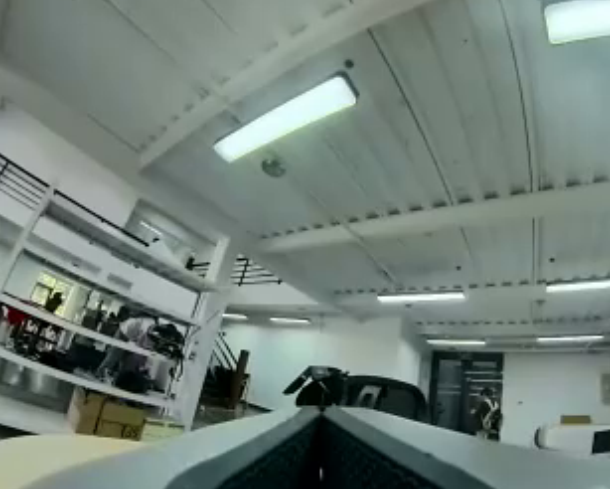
[request] What's the camera depth reading for point (368, 154) in m?
[reply] Approximately 2.34 meters
[request] So which is further, point (577, 307) or point (495, 177)?
[reply] Point (577, 307)
[request] camera to point (469, 152) distance pls
Measure in m.
[reply] Approximately 2.05 meters
